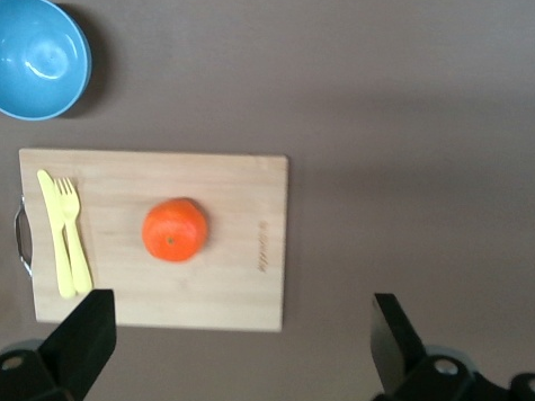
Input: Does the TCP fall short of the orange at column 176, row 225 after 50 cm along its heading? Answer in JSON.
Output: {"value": false}
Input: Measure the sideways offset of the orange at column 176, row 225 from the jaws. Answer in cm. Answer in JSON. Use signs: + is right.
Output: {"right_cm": -9.8}
